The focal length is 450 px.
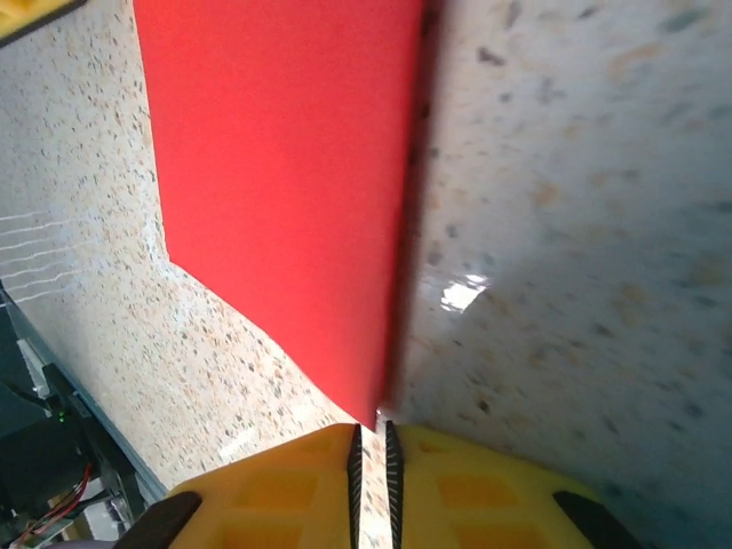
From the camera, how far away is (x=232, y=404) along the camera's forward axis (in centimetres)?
15.5

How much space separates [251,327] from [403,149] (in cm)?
7.6

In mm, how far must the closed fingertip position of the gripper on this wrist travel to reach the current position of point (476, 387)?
28

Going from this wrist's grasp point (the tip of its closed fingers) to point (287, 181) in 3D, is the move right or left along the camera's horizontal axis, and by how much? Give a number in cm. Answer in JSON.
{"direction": "left", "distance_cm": 1.8}

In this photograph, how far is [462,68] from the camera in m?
0.061

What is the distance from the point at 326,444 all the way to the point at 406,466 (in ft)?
0.051

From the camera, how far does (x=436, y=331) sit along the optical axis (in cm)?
8.0

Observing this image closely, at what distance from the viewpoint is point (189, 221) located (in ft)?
0.428

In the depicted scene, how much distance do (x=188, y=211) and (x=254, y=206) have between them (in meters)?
0.036

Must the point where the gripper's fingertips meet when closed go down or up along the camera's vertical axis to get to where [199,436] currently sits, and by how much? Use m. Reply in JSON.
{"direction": "down", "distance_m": 0.033}

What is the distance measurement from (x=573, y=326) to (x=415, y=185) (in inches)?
1.26

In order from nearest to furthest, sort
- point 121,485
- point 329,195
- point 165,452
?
point 329,195 → point 165,452 → point 121,485

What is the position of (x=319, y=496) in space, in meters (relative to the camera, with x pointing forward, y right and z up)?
(0.061, -0.007, -0.030)

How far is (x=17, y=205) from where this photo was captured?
1.040 ft

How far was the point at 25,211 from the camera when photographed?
304mm

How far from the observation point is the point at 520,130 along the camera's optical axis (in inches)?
2.30

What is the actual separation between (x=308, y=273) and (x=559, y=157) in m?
0.058

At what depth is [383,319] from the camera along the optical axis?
0.087 meters

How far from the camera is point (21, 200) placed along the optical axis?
0.306m

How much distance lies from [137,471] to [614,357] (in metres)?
0.352

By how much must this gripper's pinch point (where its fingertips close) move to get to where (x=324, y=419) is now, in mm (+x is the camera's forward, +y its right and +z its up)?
(22, -13, -1)

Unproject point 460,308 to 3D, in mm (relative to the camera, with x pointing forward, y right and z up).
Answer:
(74, 15, -5)

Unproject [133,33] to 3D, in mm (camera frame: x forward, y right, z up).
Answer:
(122, -65, 68)

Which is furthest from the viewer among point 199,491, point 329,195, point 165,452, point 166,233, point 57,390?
point 57,390

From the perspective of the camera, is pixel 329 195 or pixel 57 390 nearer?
pixel 329 195

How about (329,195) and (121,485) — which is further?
(121,485)

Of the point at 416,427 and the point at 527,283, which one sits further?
the point at 416,427
